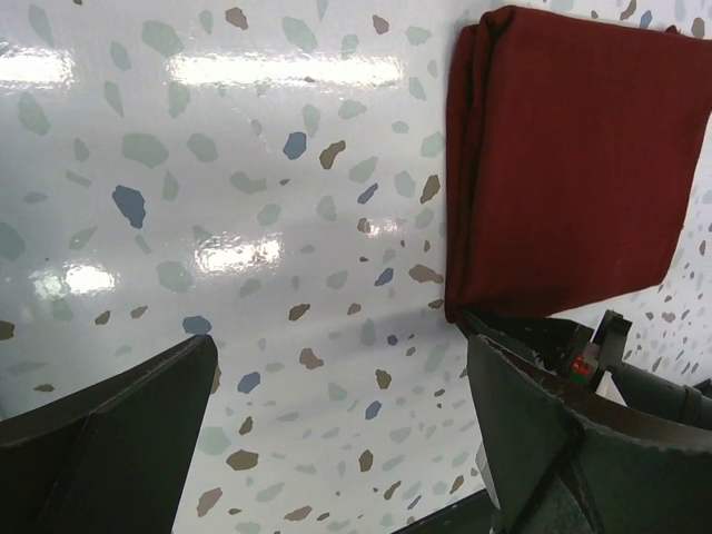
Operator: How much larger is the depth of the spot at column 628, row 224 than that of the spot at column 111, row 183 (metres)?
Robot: 0.162 meters.
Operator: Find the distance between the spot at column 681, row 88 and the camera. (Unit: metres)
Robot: 0.339 meters.
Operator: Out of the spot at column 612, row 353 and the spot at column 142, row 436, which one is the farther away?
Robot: The spot at column 612, row 353.
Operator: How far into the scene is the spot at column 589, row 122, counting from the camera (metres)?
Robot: 0.315 meters.
